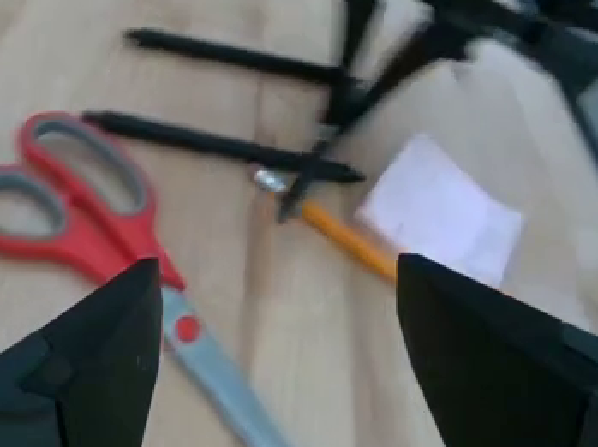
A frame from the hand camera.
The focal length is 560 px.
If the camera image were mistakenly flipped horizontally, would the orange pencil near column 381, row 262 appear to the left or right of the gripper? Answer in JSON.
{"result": "left"}
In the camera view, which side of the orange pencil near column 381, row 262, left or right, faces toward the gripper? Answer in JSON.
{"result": "left"}
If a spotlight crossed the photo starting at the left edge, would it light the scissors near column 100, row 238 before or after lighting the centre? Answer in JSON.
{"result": "before"}
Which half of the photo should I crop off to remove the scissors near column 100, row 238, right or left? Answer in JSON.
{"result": "left"}
